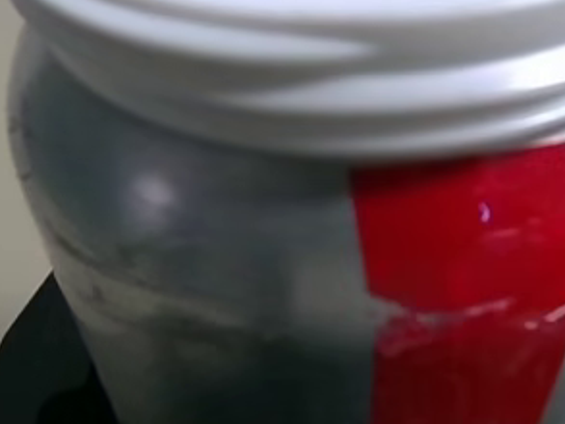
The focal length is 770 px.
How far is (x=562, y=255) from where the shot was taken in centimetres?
6.4

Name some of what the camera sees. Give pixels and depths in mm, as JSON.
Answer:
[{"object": "bottle", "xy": [365, 187], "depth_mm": 63}]

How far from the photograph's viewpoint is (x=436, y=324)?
6.3 cm

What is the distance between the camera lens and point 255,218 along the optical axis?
0.063m

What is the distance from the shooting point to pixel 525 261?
0.063m

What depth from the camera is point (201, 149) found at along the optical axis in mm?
65

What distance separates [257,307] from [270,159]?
1.2 cm

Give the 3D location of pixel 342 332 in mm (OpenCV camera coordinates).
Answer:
(5, 10, 63)

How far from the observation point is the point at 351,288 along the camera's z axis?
6.3 centimetres

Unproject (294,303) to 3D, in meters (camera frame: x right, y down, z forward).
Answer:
(0.001, 0.007, 0.063)

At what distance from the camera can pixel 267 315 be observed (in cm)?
6.4

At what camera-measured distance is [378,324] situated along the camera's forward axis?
0.063 meters
